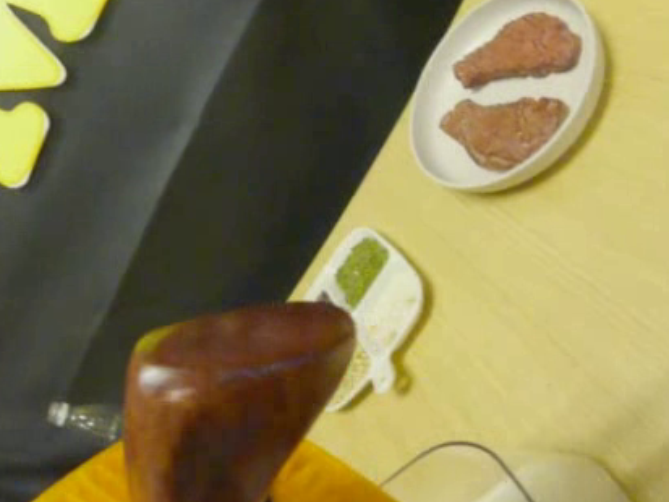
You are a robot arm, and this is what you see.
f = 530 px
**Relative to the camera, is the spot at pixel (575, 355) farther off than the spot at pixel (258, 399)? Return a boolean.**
True

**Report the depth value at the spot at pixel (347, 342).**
The distance between the camera and the spot at pixel (347, 342) comes out to 7.8 centimeters.

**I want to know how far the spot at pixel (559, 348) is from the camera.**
The distance between the lens and the spot at pixel (559, 348) is 30.6 centimeters.

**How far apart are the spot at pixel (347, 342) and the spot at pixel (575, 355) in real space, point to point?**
As the crow flies, the spot at pixel (347, 342) to the spot at pixel (575, 355) is 26.8 centimeters.

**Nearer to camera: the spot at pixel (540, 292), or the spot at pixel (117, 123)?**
Comparing the spot at pixel (540, 292) with the spot at pixel (117, 123), the nearer to the camera is the spot at pixel (540, 292).

